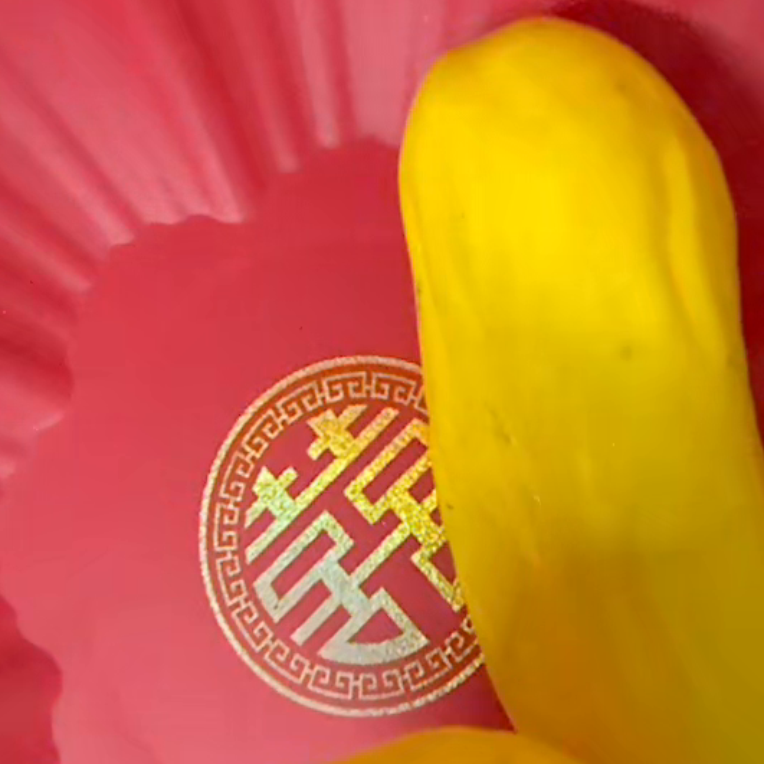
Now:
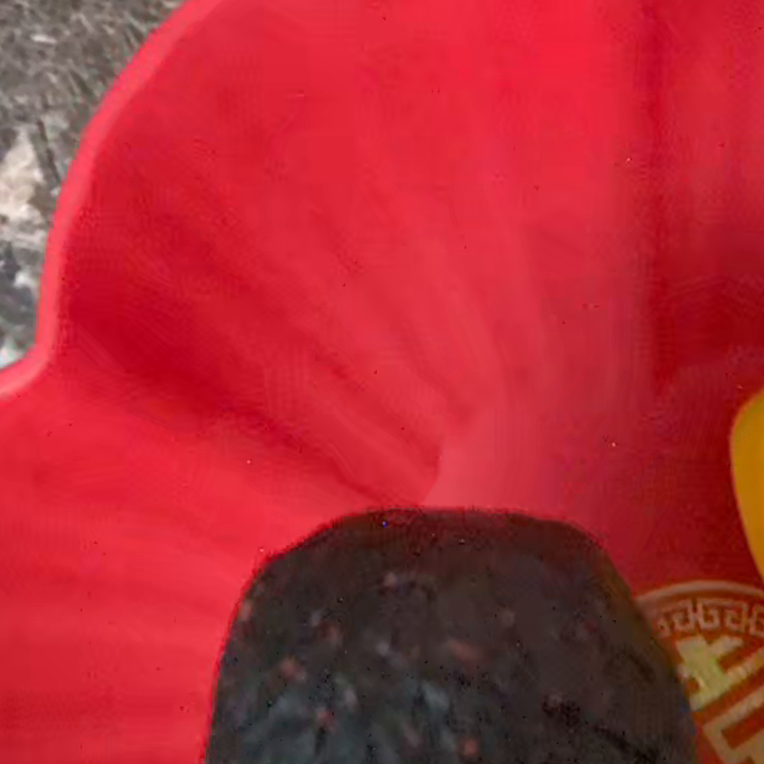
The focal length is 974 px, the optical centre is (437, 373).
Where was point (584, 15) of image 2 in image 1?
out of view
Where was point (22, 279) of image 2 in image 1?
out of view
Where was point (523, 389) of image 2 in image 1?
[134, 228]
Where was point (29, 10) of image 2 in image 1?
out of view
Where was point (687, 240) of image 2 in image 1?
[236, 57]
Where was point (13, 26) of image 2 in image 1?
out of view
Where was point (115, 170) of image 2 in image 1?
out of view
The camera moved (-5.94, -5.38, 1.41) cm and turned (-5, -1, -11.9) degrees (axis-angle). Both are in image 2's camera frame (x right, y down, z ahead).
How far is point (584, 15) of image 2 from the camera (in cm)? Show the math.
Match in image 1: out of view, so can't triangulate
Depth by eye ≈ 13.0 cm
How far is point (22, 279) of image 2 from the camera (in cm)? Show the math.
Match in image 1: out of view, so can't triangulate
Depth by eye ≈ 17.7 cm
